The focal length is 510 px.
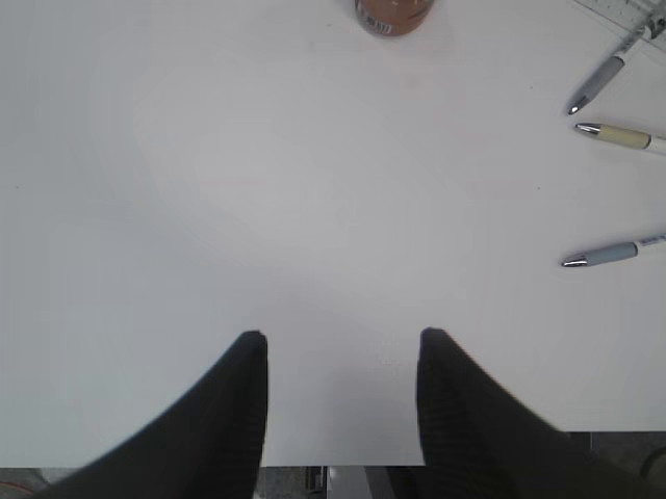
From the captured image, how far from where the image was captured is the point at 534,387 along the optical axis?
15.31 inches

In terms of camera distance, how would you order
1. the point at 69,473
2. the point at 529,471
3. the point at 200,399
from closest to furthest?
the point at 529,471
the point at 200,399
the point at 69,473

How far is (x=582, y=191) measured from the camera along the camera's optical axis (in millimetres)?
393

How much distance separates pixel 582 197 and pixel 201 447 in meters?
0.39

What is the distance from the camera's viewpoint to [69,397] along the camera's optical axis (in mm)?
371

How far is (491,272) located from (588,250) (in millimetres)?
76

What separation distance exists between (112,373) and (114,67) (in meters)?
0.22

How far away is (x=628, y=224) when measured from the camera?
394 millimetres

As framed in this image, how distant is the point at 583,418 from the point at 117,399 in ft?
1.14

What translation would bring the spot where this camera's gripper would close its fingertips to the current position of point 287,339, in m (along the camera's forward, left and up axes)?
(0.259, 0.036, -0.047)

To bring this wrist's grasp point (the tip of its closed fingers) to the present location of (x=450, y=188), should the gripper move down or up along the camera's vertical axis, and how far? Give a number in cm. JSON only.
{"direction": "up", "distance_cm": 6.6}

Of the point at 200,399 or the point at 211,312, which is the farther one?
the point at 211,312

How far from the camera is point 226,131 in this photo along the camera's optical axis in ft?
1.24

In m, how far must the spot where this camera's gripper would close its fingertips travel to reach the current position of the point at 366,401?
0.28

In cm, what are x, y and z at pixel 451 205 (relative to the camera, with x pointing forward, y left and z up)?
(38.7, -8.9, 2.1)

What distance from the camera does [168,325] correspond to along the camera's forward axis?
0.38 metres

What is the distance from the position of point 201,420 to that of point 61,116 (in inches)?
14.14

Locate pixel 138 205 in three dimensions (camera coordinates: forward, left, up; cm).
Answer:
(37.5, 14.1, 2.1)

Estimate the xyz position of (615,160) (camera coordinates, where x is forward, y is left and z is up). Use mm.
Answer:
(395, -216, 56)

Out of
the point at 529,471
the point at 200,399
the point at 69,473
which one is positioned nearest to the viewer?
the point at 529,471

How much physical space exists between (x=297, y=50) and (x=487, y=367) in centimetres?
27.7

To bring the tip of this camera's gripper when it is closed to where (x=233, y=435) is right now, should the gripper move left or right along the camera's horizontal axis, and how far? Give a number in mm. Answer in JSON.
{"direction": "left", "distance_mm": 19}

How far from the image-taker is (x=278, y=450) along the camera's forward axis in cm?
37.9

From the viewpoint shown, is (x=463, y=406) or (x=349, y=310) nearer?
(x=463, y=406)

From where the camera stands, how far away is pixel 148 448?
0.238ft

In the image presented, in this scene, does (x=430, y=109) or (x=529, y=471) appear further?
(x=430, y=109)

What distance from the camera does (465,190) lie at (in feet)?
1.27
